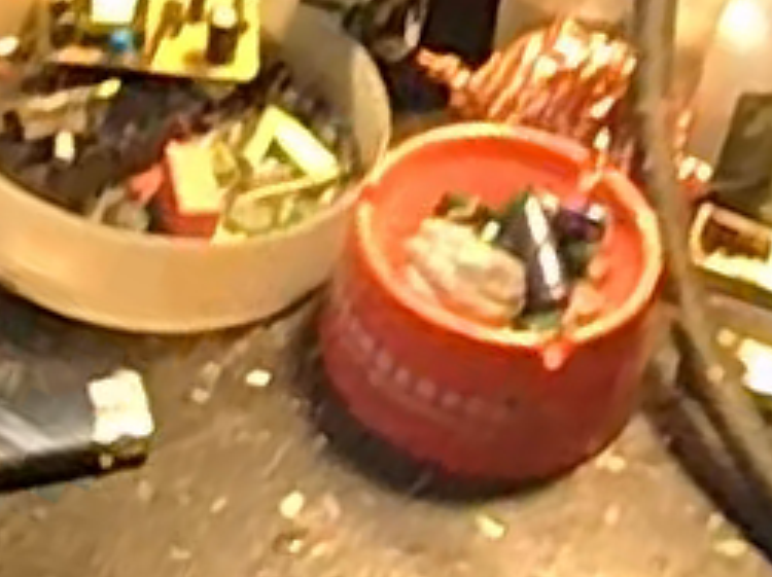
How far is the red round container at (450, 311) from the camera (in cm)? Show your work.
Opposite edges: (489, 124), (489, 488)
Physical size ≈ 9.6 cm
Size in pixels = 488 − 124 = 364 px
Focal length ≈ 1800 px
Distance = focal length × physical size / size in pixels = 1800 × 9.6 / 364 = 47.5 cm
